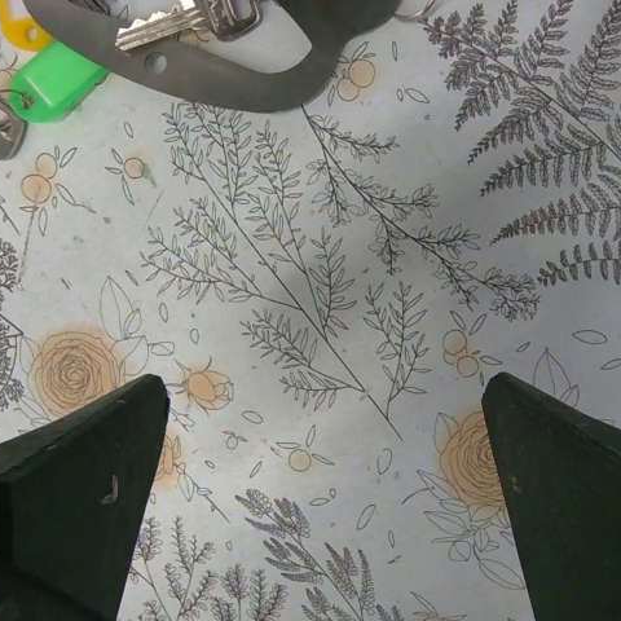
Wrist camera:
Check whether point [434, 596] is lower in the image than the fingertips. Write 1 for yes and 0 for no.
1
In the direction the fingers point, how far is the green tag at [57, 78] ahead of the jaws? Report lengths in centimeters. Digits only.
12.3
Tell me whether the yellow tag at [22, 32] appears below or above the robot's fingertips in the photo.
above
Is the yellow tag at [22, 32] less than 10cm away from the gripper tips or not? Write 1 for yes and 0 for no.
0
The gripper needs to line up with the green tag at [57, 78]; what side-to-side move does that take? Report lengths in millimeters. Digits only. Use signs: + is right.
-102
